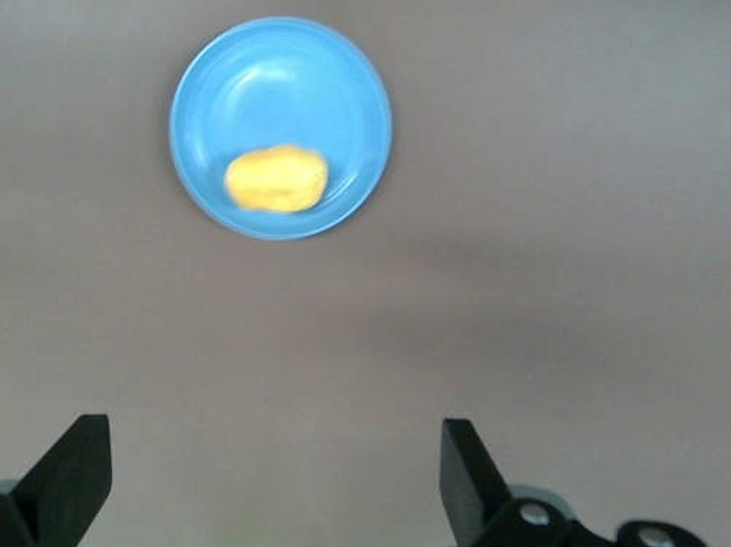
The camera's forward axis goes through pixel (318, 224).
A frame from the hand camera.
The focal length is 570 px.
(1) Starting at the gripper's fingertips, how far do you go along each camera axis (x right, y down, z forward) to get to the potato? Answer in metres as x, y, z.
Solution: (-0.020, -0.100, 0.327)
